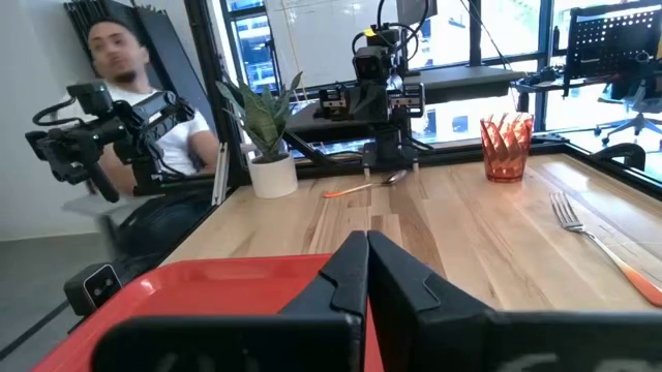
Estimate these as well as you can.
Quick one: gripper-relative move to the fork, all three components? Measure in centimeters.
Right 29.2 cm, down 15.2 cm, forward 18.6 cm
